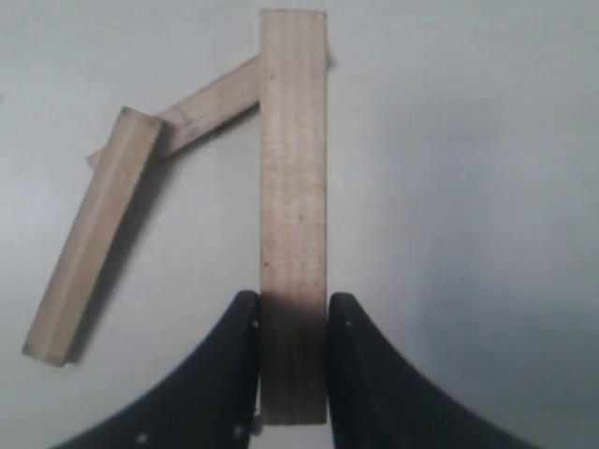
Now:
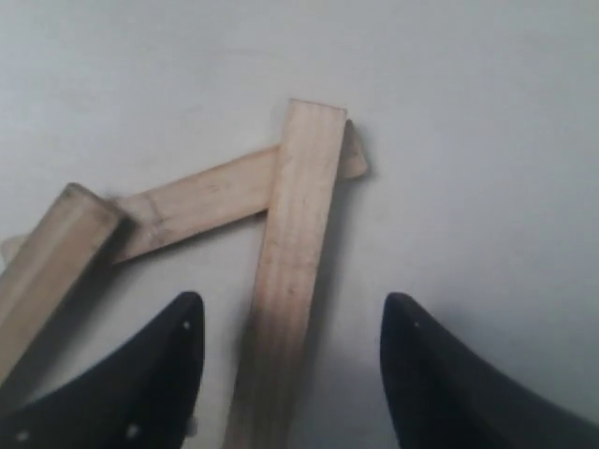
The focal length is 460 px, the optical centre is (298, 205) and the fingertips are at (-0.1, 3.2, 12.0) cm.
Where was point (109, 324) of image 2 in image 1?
[166, 209]
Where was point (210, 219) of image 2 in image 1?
[224, 115]
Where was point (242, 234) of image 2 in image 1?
[253, 120]
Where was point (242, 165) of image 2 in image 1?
[239, 70]
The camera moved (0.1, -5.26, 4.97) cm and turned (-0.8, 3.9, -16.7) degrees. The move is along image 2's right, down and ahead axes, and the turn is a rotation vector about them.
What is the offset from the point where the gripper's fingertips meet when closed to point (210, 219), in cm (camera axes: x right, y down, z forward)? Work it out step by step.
Match in image 1: (224, 115)
Lens distortion: small
Without the rotation = (224, 115) rotated by (0.8, -3.9, 16.7) degrees = (222, 85)
Parallax in y = 85 - 219 = -134 px
Pixels from centre = 85 - 205 = -120 px
Depth = (focal length × move down - pixels from centre × move ahead) / parallax = (460 × (-5.26) - (-120) × 4.97) / (-134) = (-2419.6 - (-596.4)) / (-134) = -1823.2 / (-134) = 13.6 cm
Right of the camera = (x - centre x) × depth / focal length = (210 - 298) × 13.6 / 460 = -2.6 cm
Down from the camera = (y - centre y) × depth / focal length = (219 - 205) × 13.6 / 460 = 0.4 cm
Offset = (right, down, depth) - fingertips = (-2.6, 0.4, 13.6) - (-0.1, 3.2, 12.0) = (-2.5, -2.8, 1.6) cm
Between the fingers? no
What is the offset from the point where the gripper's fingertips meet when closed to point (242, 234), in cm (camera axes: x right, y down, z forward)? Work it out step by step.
Match in image 1: (253, 120)
Lens distortion: small
Without the rotation = (253, 120) rotated by (0.8, -3.9, 16.7) degrees = (249, 99)
Parallax in y = 99 - 234 = -135 px
Pixels from centre = 99 - 205 = -106 px
Depth = (focal length × move down - pixels from centre × move ahead) / parallax = (460 × (-5.26) - (-106) × 4.97) / (-135) = (-2419.6 - (-526.82)) / (-135) = -1892.78 / (-135) = 14.0 cm
Right of the camera = (x - centre x) × depth / focal length = (242 - 298) × 14.0 / 460 = -1.7 cm
Down from the camera = (y - centre y) × depth / focal length = (234 - 205) × 14.0 / 460 = 0.9 cm
Offset = (right, down, depth) - fingertips = (-1.7, 0.9, 14.0) - (-0.1, 3.2, 12.0) = (-1.6, -2.3, 2.0) cm
Between the fingers? no
